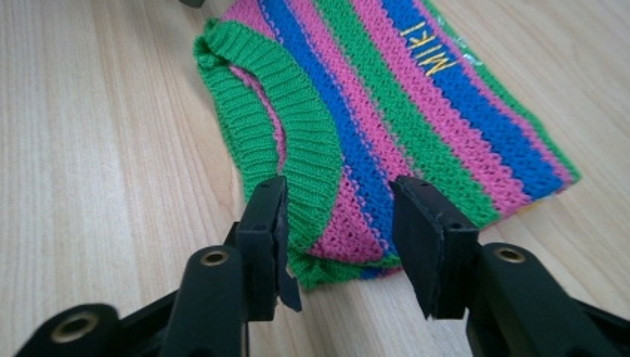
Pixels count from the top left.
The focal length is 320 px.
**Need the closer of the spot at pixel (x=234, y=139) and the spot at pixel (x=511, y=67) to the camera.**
The spot at pixel (x=234, y=139).

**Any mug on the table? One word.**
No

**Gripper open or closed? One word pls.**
Open

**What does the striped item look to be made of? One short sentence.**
It looks like knitted yarn.

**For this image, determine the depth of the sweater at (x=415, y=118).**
Around 0.151 m.

